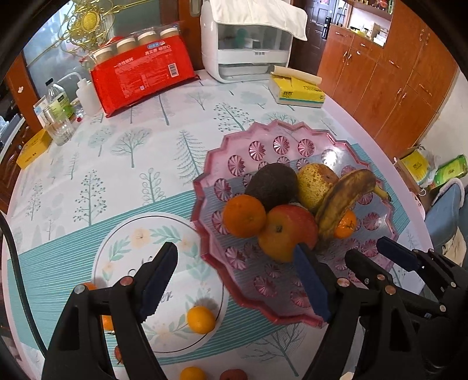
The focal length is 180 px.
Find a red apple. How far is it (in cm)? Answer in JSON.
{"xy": [290, 226], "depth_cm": 18.1}
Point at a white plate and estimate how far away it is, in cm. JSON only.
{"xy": [134, 243], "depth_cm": 22.2}
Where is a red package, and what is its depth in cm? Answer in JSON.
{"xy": [143, 70], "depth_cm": 34.0}
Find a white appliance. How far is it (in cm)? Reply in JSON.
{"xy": [236, 53], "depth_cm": 35.7}
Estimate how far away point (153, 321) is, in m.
0.171
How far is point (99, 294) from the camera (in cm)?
6.2
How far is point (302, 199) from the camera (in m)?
0.230
